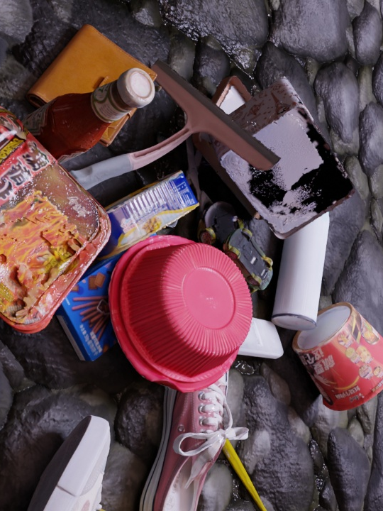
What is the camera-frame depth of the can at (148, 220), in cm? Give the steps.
Opposite edges: (98, 258), (198, 202)
Actual size parallel to the image plane: about 13.6 cm
Apparent size = sqrt((198 - 98)^2 + (258 - 202)^2) = 115 px
Focal length: about 650 px
Distance = focal length * actual size / apparent size = 650 * 13.6 / 115 = 76.9 cm
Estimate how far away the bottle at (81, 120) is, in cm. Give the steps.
Opposite edges: (41, 144), (147, 73)
Actual size parallel to the image plane: about 12.8 cm
Apparent size = sqrt((147 - 41)^2 + (144 - 73)^2) = 128 px
Distance = focal length * actual size / apparent size = 650 * 12.8 / 128 = 65.0 cm
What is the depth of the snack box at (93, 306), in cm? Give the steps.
Opposite edges: (103, 261), (95, 360)
Actual size parallel to the image plane: about 11.6 cm
Apparent size = sqrt((103 - 95)^2 + (360 - 261)^2) = 99 px
Distance = focal length * actual size / apparent size = 650 * 11.6 / 99 = 76.2 cm
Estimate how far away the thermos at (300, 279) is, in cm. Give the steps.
Opposite edges: (320, 215), (303, 330)
Actual size parallel to the image plane: about 17.6 cm
Apparent size = sqrt((320 - 303)^2 + (330 - 215)^2) = 116 px
Distance = focal length * actual size / apparent size = 650 * 17.6 / 116 = 98.6 cm
